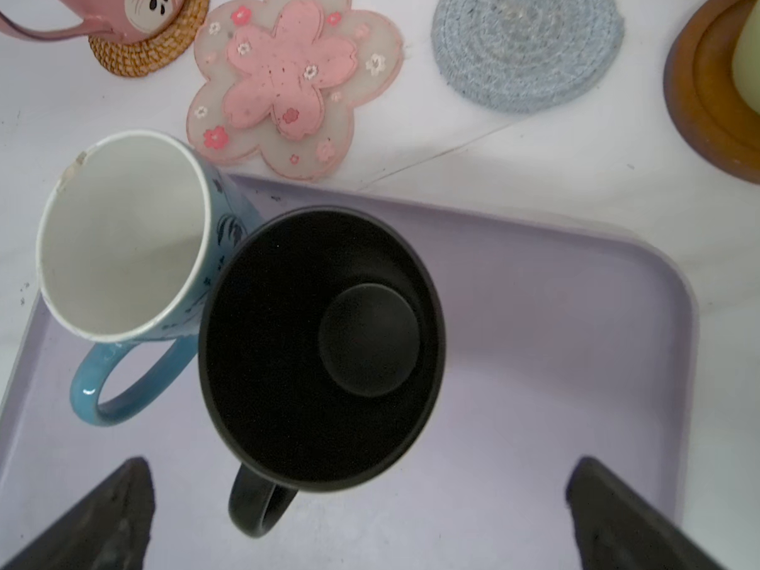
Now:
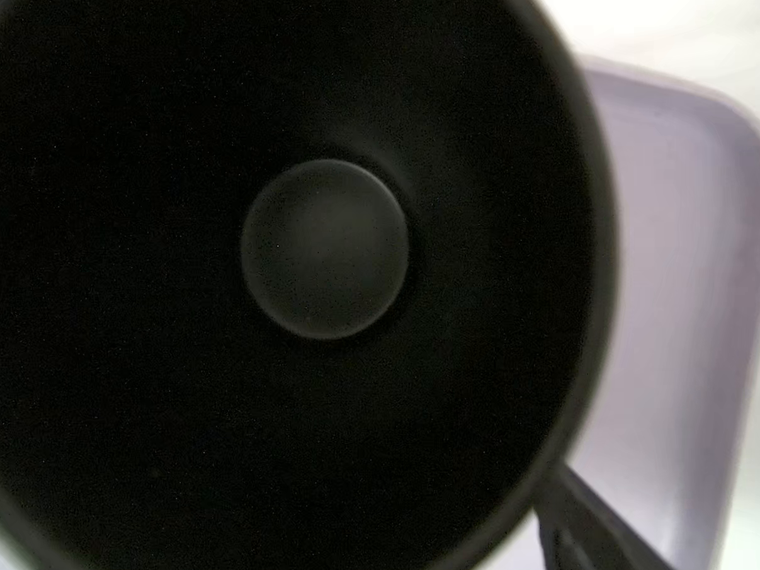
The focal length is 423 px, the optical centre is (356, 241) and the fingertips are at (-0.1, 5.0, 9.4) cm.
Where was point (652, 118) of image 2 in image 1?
[599, 255]
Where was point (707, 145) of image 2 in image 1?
[641, 273]
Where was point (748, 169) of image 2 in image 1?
[671, 288]
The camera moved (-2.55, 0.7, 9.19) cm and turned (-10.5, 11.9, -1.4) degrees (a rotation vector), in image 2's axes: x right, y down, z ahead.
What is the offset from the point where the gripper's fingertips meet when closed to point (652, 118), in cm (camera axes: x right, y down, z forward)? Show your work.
Same point in image 1: (599, 255)
Lens distortion: small
Corrected for the turn = (599, 255) rotated by (10.5, -11.9, 1.4) degrees = (495, 183)
Disparity in x = 495 − 652 = -157 px
Pixels from centre = 495 − 356 = 139 px
Depth = (focal length × move right − pixels from centre × move ahead) / disparity = (423 × (-2.55) − 139 × 9.19) / (-157) = (-1078.65 − 1277.41) / (-157) = -2356.06 / (-157) = 15.0 cm
Right of the camera ≈ 10.5 cm
Down from the camera ≈ -4.1 cm
From the fingertips = (right, down, depth) − fingertips = (10.5, -4.1, 15.0) − (-0.1, 5.0, 9.4) = (10.6, -9.1, 5.6) cm
If I closed now, would that point be between the fingertips? no
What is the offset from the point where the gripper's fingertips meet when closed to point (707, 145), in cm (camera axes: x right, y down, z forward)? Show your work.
Same point in image 1: (641, 273)
Lens distortion: small
Corrected for the turn = (641, 273) rotated by (10.5, -11.9, 1.4) degrees = (528, 201)
Disparity in x = 528 − 707 = -179 px
Pixels from centre = 528 − 356 = 172 px
Depth = (focal length × move right − pixels from centre × move ahead) / disparity = (423 × (-2.55) − 172 × 9.19) / (-179) = (-1078.65 − 1580.68) / (-179) = -2659.33 / (-179) = 14.9 cm
Right of the camera ≈ 12.4 cm
Down from the camera ≈ -3.2 cm
From the fingertips = (right, down, depth) − fingertips = (12.4, -3.2, 14.9) − (-0.1, 5.0, 9.4) = (12.5, -8.2, 5.5) cm
If I closed now, would that point be between the fingertips? no
